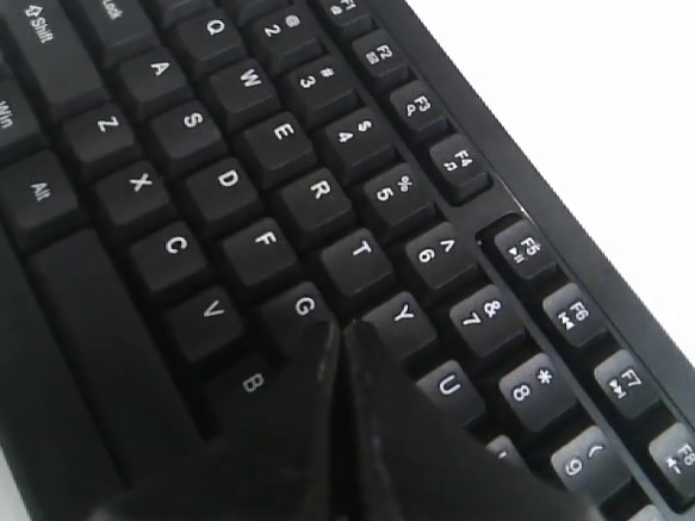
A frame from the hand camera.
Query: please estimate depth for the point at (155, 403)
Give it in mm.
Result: 130 mm
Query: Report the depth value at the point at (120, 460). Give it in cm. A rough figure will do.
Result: 13 cm
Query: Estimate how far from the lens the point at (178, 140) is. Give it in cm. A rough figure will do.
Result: 15 cm
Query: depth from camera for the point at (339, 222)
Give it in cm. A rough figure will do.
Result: 15 cm
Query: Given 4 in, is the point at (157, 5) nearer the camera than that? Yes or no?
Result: no
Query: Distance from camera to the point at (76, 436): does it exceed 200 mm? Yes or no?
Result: no
